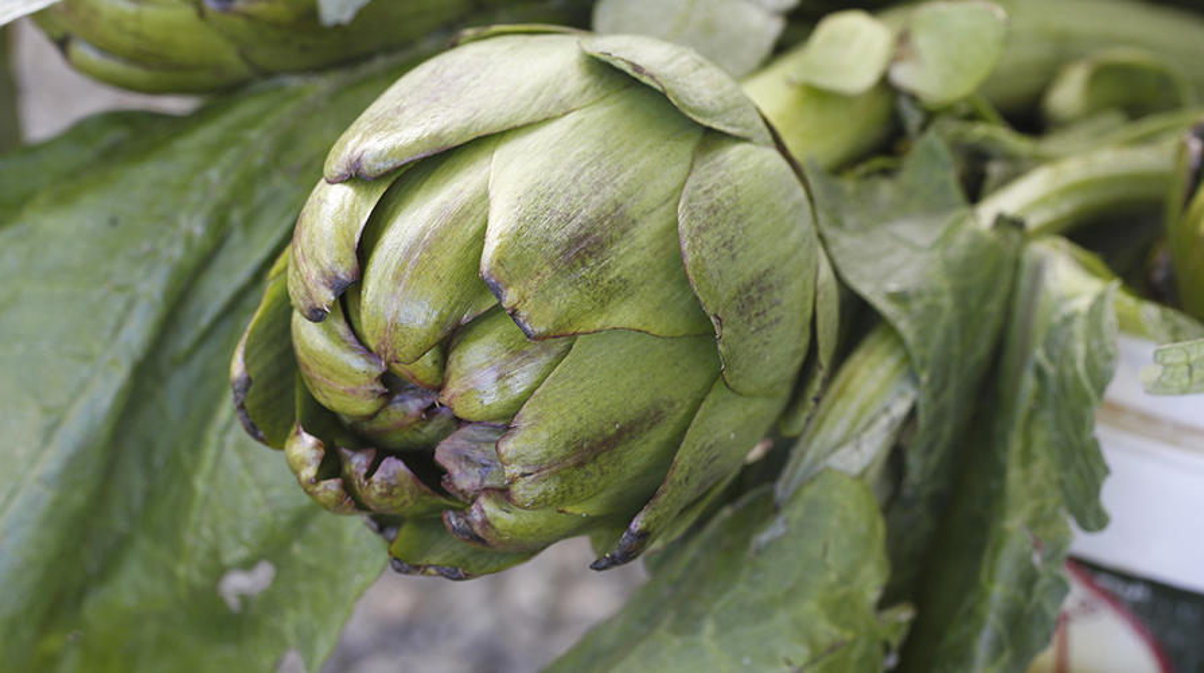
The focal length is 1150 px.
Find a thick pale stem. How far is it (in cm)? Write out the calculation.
Pixel: (1083, 189)
Edges: (978, 216), (1173, 166)
Span in pixels = sqrt((1173 - 978)^2 + (216 - 166)^2) = 201 px
Actual span: about 4.8 cm
Distance = focal length * actual span / span in pixels = 1150 * 4.8 / 201 = 27.5 cm
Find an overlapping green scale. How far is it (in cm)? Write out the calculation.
Pixel: (593, 221)
Edges: (569, 334), (623, 92)
Span in pixels = sqrt((623 - 569)^2 + (334 - 92)^2) = 248 px
Actual span: about 4.0 cm
Distance = focal length * actual span / span in pixels = 1150 * 4.0 / 248 = 18.5 cm
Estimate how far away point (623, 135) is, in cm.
19.0
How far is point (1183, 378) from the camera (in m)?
0.202
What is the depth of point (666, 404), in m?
0.191
